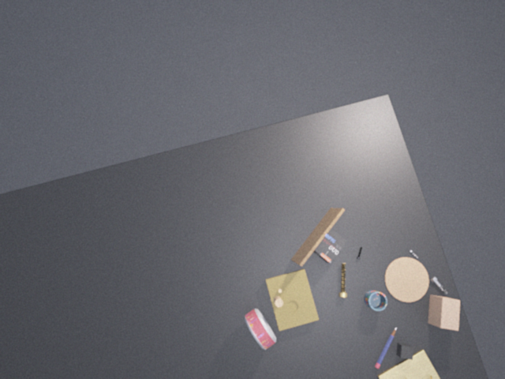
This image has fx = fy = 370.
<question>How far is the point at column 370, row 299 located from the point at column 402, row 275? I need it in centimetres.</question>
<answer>About 9.7cm.</answer>
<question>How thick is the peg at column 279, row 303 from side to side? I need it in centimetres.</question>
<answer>About 1.8cm.</answer>
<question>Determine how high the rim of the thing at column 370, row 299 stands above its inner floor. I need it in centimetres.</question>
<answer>About 3.8cm.</answer>
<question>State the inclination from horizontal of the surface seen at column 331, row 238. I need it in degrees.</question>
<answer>About 0 deg.</answer>
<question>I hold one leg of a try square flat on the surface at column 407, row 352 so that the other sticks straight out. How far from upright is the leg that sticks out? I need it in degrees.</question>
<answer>About 0 deg.</answer>
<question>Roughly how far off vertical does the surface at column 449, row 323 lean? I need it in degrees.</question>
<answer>About 90 deg.</answer>
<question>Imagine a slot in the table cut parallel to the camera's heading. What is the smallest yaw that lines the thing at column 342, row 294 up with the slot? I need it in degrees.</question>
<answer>About 2 deg.</answer>
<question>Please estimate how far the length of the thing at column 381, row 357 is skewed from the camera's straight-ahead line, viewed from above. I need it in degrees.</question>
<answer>About 30 deg.</answer>
